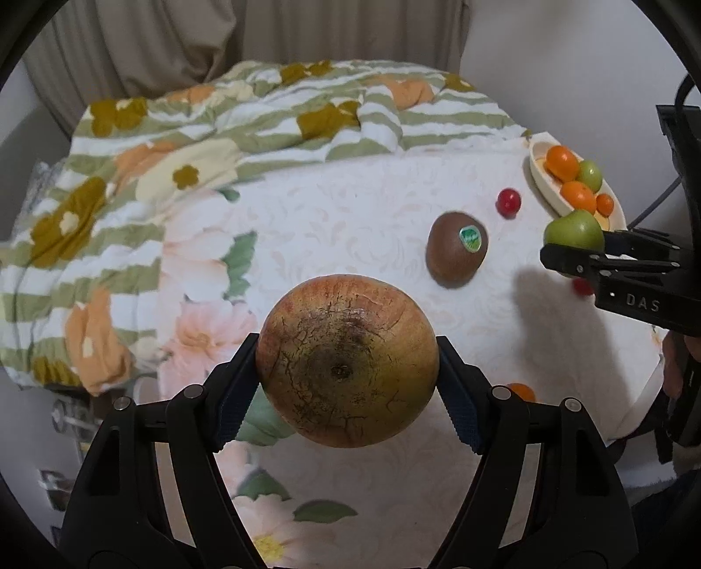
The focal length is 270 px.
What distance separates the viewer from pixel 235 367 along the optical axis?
84mm

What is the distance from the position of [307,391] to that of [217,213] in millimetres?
233

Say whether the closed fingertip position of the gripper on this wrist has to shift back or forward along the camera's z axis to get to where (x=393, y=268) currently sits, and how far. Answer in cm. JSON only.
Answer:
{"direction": "forward", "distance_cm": 9.7}

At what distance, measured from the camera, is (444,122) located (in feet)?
2.321

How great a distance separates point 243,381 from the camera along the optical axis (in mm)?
84

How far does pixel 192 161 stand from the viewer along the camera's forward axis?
52.5 centimetres

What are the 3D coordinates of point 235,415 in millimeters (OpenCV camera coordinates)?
(-37, 48, 73)

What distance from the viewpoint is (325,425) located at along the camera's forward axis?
0.255 ft

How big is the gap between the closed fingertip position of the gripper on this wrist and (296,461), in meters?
0.107

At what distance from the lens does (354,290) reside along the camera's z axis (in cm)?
9.0

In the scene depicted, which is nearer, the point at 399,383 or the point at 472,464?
the point at 399,383

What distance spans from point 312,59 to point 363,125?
2.919ft

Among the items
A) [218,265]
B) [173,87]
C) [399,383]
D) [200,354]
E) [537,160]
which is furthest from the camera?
[173,87]

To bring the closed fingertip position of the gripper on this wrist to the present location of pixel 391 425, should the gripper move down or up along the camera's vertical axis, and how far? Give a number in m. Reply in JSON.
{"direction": "down", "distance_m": 0.019}

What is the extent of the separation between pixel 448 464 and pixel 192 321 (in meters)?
0.230

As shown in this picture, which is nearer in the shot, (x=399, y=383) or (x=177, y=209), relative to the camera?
(x=399, y=383)

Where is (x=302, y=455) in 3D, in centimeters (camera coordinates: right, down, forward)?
(-3.2, 13.0, 15.1)

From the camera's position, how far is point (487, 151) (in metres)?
0.338

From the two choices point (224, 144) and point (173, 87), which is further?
point (173, 87)

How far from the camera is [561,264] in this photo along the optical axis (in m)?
0.141

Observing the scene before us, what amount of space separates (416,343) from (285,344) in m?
0.044

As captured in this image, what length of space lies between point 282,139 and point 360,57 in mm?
918

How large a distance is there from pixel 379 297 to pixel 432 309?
0.441 ft

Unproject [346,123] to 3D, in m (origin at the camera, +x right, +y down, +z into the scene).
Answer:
(-0.007, -0.358, 0.603)

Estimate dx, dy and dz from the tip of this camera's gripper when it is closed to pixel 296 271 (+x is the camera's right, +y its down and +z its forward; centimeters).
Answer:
(-4.4, -3.2, 9.3)

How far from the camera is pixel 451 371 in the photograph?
0.085 metres

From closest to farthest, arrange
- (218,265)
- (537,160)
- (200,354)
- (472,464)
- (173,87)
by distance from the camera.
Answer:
(472,464) < (200,354) < (218,265) < (537,160) < (173,87)
